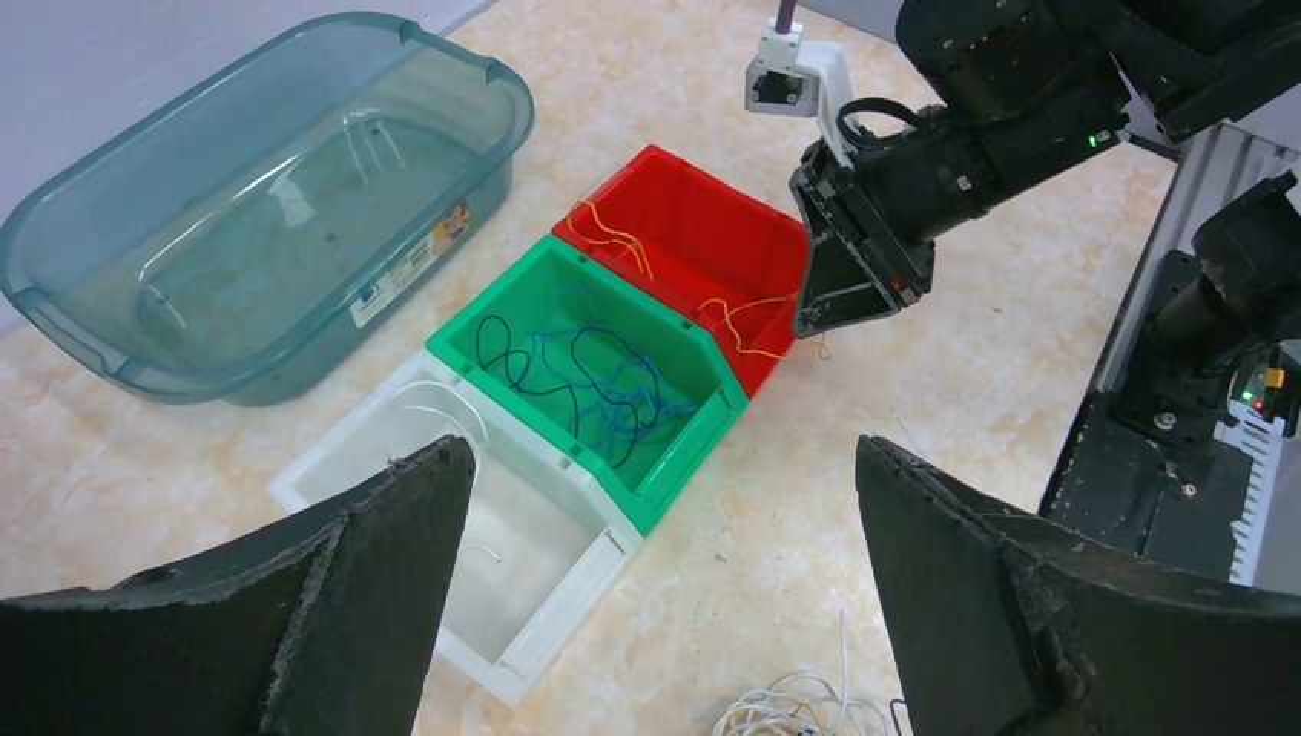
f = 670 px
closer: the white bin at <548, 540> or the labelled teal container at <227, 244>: white bin
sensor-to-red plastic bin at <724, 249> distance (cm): 53.6
